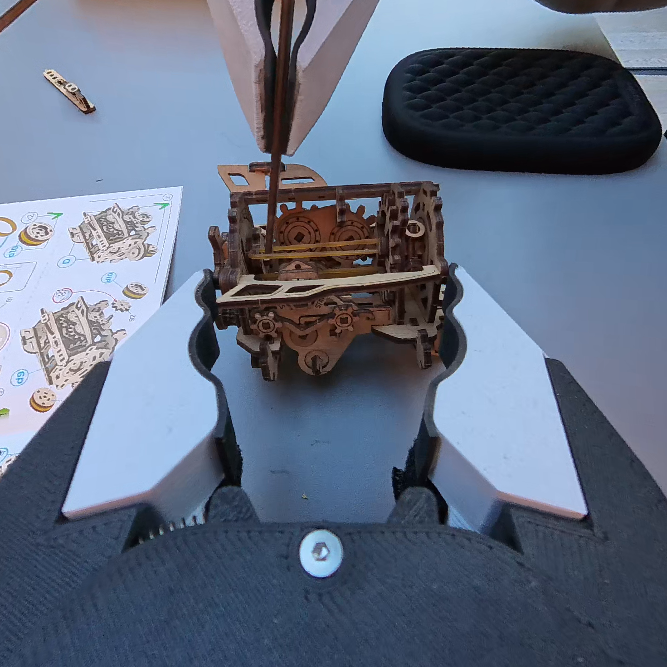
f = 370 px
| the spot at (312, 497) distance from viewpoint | 15.6 cm |
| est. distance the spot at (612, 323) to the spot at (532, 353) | 13.4 cm |
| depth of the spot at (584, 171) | 22.9 cm |
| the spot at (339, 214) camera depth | 14.7 cm |
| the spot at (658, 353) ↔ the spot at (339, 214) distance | 16.7 cm |
